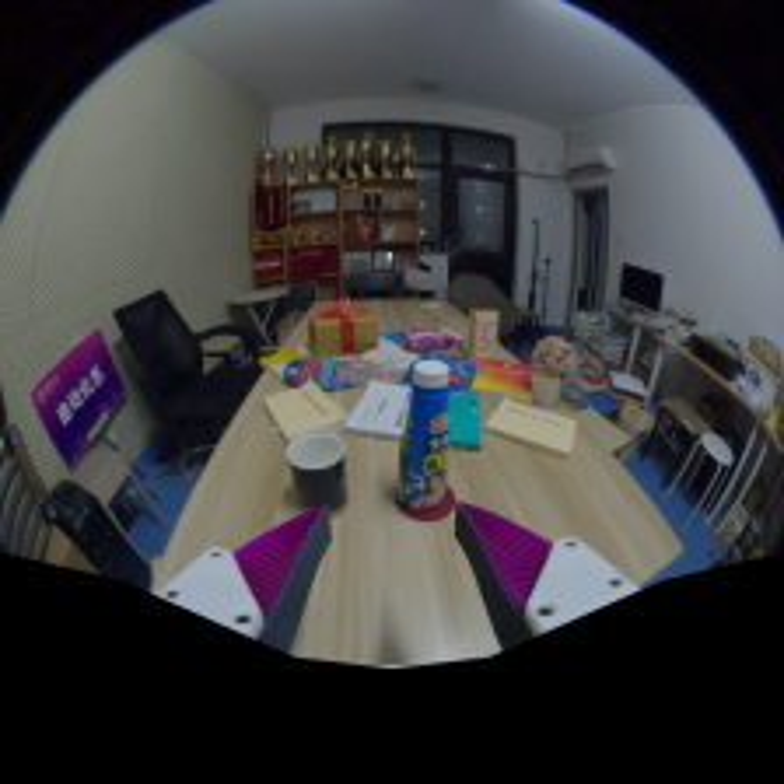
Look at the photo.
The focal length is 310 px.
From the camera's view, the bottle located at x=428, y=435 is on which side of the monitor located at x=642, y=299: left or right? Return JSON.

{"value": "left"}

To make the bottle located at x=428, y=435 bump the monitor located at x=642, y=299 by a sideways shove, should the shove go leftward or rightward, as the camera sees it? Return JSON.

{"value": "rightward"}

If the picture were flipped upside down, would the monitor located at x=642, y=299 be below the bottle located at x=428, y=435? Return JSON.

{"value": "yes"}

